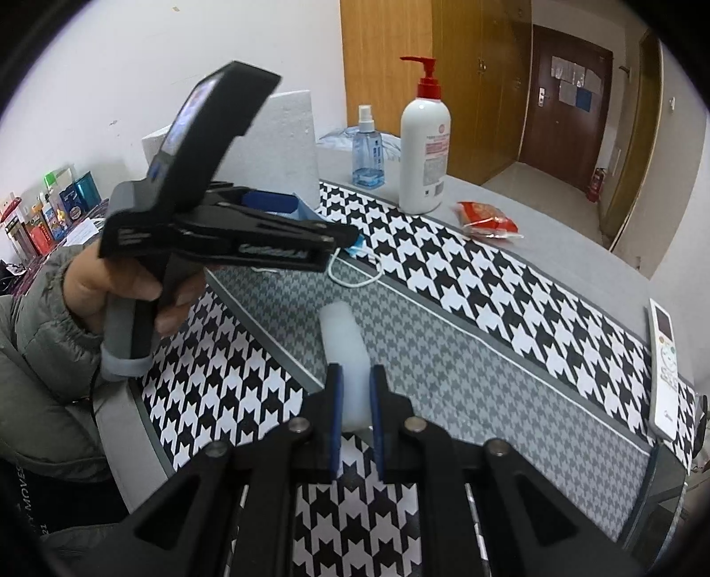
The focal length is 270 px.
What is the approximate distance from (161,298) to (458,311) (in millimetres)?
221

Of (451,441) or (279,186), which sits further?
(279,186)

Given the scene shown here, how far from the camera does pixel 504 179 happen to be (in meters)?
2.243

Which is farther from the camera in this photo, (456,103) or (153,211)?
(456,103)

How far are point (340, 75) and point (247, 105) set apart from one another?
65.73 inches

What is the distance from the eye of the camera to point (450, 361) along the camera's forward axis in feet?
0.609

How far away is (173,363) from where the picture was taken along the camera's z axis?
19.3cm

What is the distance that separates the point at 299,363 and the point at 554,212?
2.589m

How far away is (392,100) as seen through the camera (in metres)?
1.160

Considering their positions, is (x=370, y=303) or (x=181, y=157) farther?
(x=370, y=303)

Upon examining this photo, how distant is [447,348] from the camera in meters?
0.195

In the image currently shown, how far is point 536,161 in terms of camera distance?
8.426 feet

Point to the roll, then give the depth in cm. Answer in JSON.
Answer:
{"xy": [344, 342], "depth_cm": 14.3}

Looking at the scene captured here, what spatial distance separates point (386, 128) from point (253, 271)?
1448mm

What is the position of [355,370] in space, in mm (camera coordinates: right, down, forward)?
(0, 32, 125)

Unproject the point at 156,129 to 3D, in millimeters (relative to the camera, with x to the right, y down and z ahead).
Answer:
(-828, -719, 730)

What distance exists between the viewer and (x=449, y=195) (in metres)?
0.365

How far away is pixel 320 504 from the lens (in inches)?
4.93
